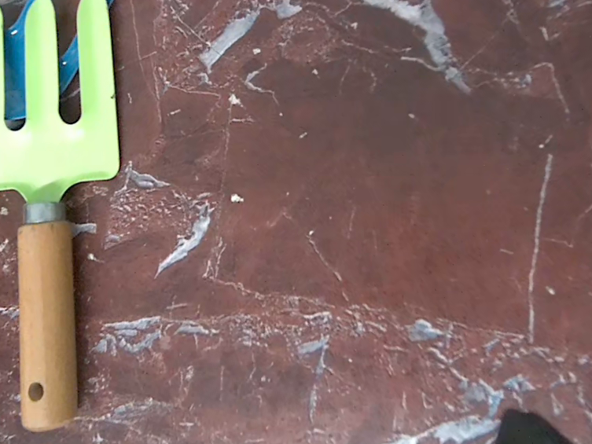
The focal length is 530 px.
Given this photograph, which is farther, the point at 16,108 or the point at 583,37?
the point at 16,108

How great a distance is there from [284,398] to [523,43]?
156mm

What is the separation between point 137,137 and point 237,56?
59 mm

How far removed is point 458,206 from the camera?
0.675 feet

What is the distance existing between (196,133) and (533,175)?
0.440 feet

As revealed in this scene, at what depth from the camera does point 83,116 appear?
0.777ft

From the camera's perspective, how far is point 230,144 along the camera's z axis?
227 millimetres

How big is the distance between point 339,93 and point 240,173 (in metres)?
0.052

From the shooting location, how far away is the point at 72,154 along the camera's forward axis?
23.6cm

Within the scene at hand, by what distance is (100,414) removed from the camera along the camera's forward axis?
0.240m

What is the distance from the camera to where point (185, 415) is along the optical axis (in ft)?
0.755

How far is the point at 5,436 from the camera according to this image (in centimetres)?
25.2

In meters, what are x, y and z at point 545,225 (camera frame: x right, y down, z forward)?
(0.086, -0.001, 0.199)

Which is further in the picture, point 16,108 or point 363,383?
point 16,108

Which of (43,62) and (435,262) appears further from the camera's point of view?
(43,62)

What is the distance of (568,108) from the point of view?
0.197 meters

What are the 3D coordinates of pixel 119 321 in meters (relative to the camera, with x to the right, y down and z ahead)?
(-0.080, 0.040, 0.239)

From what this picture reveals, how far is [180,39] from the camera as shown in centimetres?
23.4

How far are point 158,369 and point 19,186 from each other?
0.101m

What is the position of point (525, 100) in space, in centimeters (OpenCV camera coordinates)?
(8.3, -4.3, 20.0)

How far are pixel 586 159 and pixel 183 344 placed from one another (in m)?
0.168
